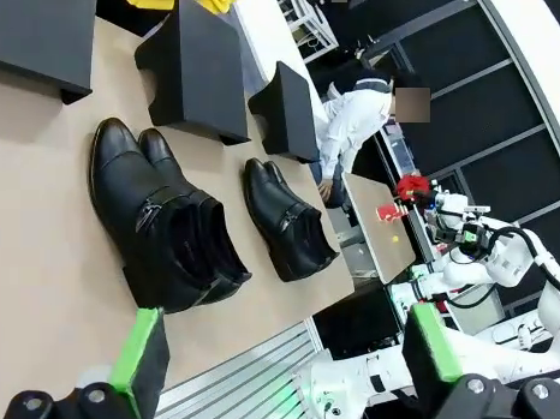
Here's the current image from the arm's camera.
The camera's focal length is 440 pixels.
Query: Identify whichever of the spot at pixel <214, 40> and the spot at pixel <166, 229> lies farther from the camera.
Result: spot at pixel <214, 40>
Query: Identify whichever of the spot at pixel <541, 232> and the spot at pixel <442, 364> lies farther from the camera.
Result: spot at pixel <541, 232>
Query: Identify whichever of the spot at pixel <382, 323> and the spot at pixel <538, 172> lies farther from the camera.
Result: spot at pixel <538, 172>
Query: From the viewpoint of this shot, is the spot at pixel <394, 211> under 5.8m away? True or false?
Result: true
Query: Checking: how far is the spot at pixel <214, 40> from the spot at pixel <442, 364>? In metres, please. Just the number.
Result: 0.78
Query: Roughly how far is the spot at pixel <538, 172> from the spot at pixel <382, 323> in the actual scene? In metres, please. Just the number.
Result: 3.11
